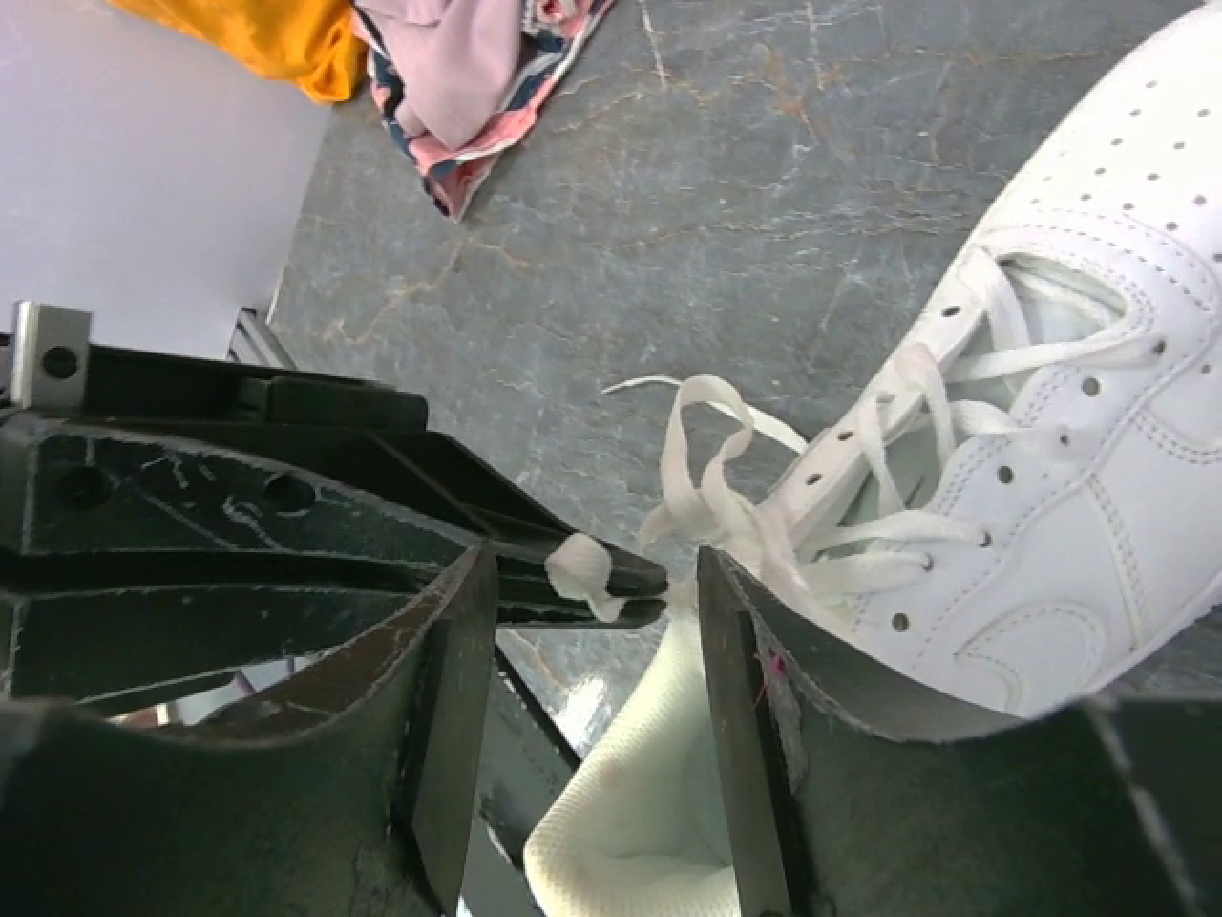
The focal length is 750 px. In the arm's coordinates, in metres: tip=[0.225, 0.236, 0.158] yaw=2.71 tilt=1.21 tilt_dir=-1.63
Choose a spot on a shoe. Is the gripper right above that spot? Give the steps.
Shoe: pixel (1003, 526)
Going straight down, the gripper lands at: (904, 577)
Gap right in the image ≈ 0.056 m
Gap up in the image ≈ 0.007 m
Image right, in the arm's axes = (cos(yaw), sin(yaw)) = (cos(2.71), sin(2.71)) = (-0.908, 0.418)
Image up, in the arm's axes = (-sin(yaw), cos(yaw)) = (-0.418, -0.908)
Move = gap right * image right + gap up * image up = 0.056 * (-0.908, 0.418) + 0.007 * (-0.418, -0.908) = (-0.054, 0.017) m
New position = tip + move = (0.225, 0.236) + (-0.054, 0.017) = (0.171, 0.253) m
Length of the move = sqrt((-0.054)^2 + 0.017^2) = 0.057 m
Lined up (within 0.02 m)? 0.057 >= 0.02, so no
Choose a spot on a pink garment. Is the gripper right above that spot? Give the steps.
Pink garment: pixel (451, 48)
Going straight down, the gripper lands at: (904, 577)
Gap right in the image ≈ -0.211 m
Gap up in the image ≈ 0.299 m
Image right, in the arm's axes = (cos(yaw), sin(yaw)) = (cos(2.71), sin(2.71)) = (-0.908, 0.418)
Image up, in the arm's axes = (-sin(yaw), cos(yaw)) = (-0.418, -0.908)
Move = gap right * image right + gap up * image up = -0.211 * (-0.908, 0.418) + 0.299 * (-0.418, -0.908) = (0.067, -0.360) m
New position = tip + move = (0.225, 0.236) + (0.067, -0.360) = (0.292, -0.124) m
Length of the move = sqrt(0.067^2 + (-0.360)^2) = 0.366 m
Lined up (within 0.02 m)? 0.366 >= 0.02, so no
